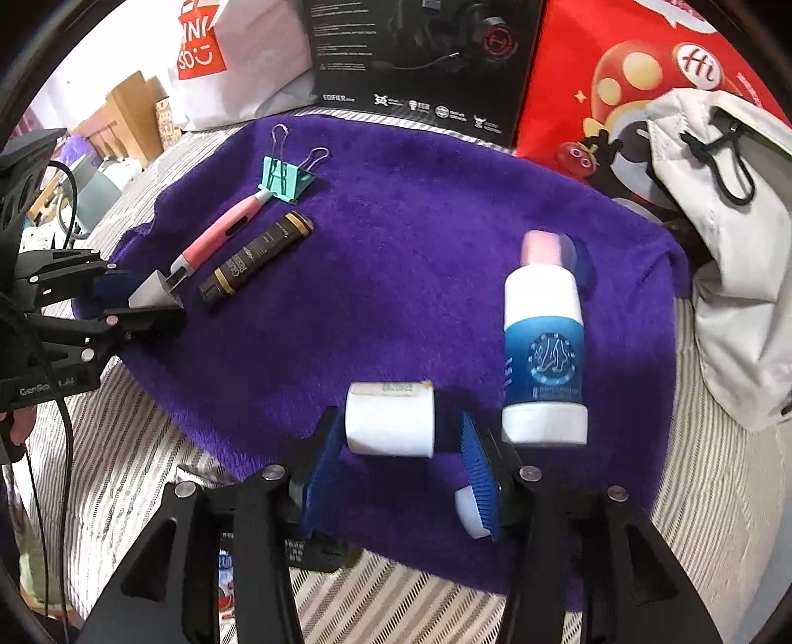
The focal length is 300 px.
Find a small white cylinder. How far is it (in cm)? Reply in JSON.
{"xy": [389, 416], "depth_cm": 10.4}
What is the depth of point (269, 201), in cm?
18.7
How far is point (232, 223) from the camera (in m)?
0.17
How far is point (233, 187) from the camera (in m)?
0.19
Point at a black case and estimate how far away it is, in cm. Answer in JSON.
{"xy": [383, 75], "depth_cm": 19.9}
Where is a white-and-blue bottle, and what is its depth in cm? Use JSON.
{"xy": [545, 410], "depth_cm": 9.6}
